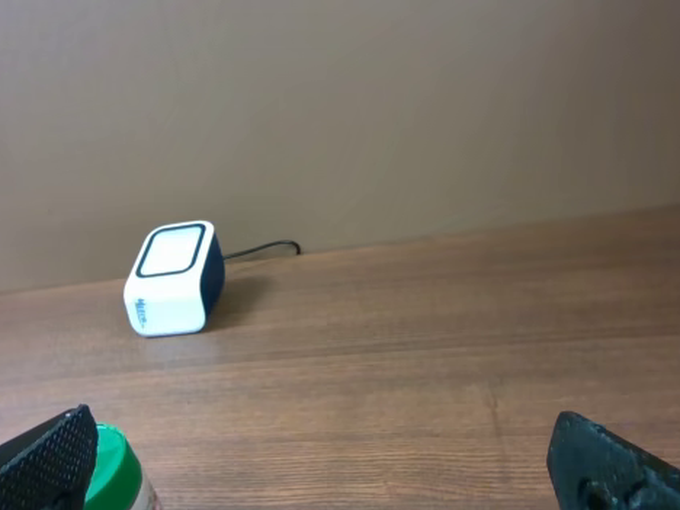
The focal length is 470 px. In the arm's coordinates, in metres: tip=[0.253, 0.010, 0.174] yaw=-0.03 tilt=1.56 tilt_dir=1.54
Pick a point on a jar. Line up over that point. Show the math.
Jar: pixel (121, 502)
Where the gripper would land: below the image
Gap right in the image ≈ -0.122 m
Gap up in the image ≈ 0.085 m
Image right, in the arm's axes = (cos(yaw), sin(yaw)) = (cos(-0.03), sin(-0.03)) = (1.000, -0.030)
Image up, in the arm's axes = (-sin(yaw), cos(yaw)) = (0.030, 1.000)
Move = gap right · image right + gap up · image up = -0.122 · (1.000, -0.030) + 0.085 · (0.030, 1.000) = (-0.119, 0.089) m
Target = tip + move = (0.253, 0.010) + (-0.119, 0.089) = (0.134, 0.099) m
Distance to move = √((-0.119)² + 0.089²) = 0.149 m
Already lined up (within 0.02 m)? 0.149 ≥ 0.02, so no
